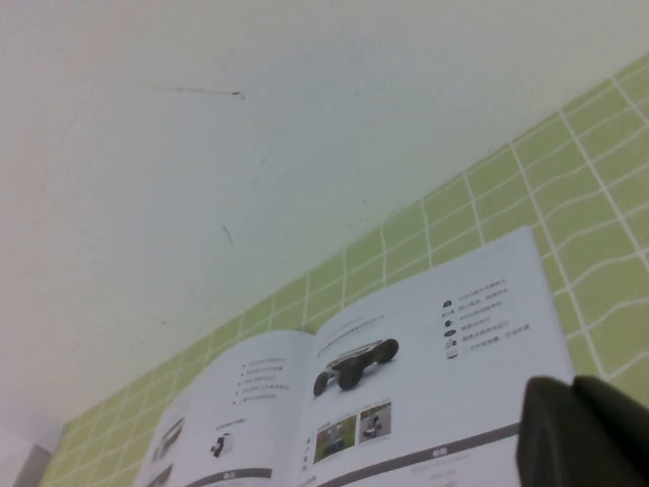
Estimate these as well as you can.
From the lens, the spot at pixel <44, 16> is about 49.6 cm away.
The distance from the spot at pixel <473, 289> to the spot at pixel <397, 443> is 13.3 cm.
Seen from the camera, of the spot at pixel <244, 245> and the spot at pixel <536, 31> the further one is the spot at pixel <244, 245>.
The estimated depth of the spot at pixel <397, 443> from the camera is 40.2 cm.
The spot at pixel <261, 468> is at a depth of 46.9 cm.
The spot at pixel <473, 289> lies at roughly 46.5 cm from the camera.
